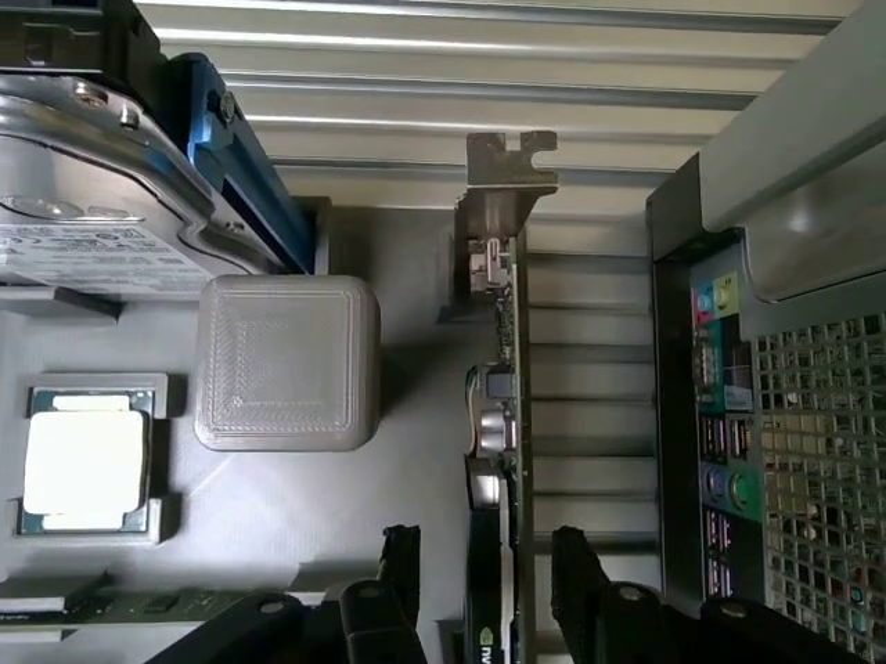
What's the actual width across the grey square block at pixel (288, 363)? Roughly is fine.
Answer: 3cm or so.
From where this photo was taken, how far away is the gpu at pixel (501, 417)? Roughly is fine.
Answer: 15cm from the camera.
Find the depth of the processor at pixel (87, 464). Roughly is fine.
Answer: I'd estimate 20cm.
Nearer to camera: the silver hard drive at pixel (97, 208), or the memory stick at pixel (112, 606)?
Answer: The silver hard drive is nearer.
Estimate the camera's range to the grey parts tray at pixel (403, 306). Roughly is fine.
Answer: That's 23cm.
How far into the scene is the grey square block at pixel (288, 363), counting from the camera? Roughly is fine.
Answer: Around 8cm.
